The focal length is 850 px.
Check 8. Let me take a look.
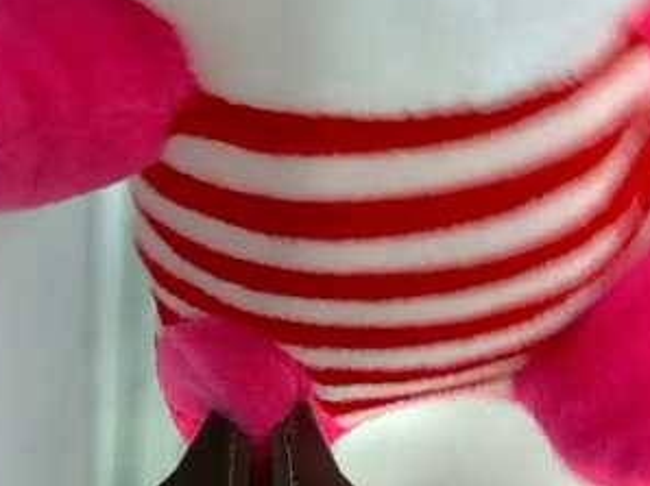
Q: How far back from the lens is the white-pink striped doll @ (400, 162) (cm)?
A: about 12 centimeters
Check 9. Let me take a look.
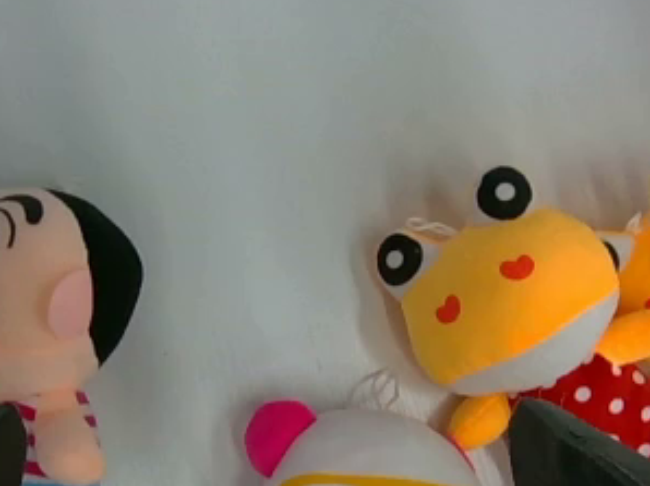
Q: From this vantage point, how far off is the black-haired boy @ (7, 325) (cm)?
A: about 33 centimeters
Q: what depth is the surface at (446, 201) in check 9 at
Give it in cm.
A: about 52 centimeters
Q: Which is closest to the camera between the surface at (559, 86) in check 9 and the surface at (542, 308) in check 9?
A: the surface at (542, 308) in check 9
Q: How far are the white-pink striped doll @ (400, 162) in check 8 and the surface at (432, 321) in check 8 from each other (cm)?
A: about 3 centimeters
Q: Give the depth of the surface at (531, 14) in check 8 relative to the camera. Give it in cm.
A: about 11 centimeters
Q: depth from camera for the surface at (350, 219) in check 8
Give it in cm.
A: about 12 centimeters
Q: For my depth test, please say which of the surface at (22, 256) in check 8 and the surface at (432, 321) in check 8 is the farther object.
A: the surface at (22, 256) in check 8
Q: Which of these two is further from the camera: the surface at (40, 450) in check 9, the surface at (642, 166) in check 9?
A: the surface at (642, 166) in check 9
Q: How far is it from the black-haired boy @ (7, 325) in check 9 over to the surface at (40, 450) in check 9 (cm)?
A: about 5 centimeters
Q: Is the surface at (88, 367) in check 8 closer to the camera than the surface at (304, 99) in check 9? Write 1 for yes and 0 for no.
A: 1
